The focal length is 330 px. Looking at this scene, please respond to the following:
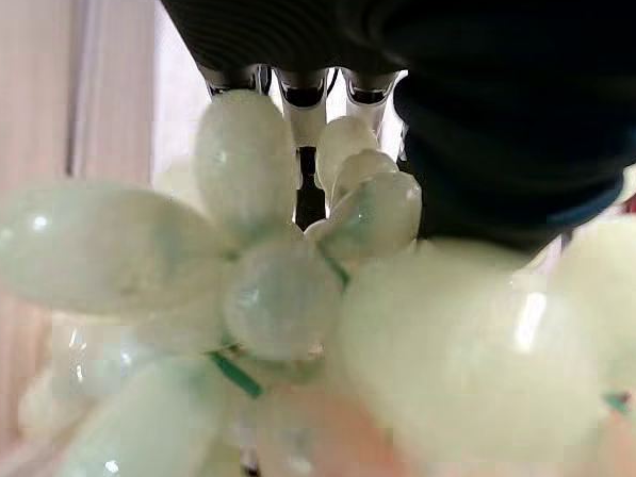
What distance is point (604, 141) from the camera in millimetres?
42

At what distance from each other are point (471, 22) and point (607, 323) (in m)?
0.062

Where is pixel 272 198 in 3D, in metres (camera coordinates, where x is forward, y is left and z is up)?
(0.074, 0.010, 0.009)

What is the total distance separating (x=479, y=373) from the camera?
0.065 metres

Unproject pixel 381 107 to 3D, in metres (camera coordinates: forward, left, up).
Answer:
(0.128, -0.024, 0.049)

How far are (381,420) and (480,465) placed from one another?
22 mm

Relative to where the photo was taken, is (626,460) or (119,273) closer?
(119,273)

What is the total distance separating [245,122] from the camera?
69 mm

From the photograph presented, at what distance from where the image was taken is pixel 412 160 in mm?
67

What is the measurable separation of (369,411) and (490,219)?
46 millimetres

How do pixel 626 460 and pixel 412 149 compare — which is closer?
pixel 412 149

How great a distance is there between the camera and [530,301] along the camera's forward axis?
6.5cm

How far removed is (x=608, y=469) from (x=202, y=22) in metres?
0.156

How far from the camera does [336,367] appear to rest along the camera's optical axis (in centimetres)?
7.1

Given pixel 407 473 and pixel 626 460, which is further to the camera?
pixel 626 460

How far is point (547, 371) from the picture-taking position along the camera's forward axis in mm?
64

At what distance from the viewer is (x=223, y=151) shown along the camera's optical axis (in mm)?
70

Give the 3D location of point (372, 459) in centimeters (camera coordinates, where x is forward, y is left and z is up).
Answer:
(6.6, -1.1, -4.6)

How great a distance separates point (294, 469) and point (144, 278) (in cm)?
4.7

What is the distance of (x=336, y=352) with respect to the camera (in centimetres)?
7.2

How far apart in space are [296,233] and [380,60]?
0.040 meters
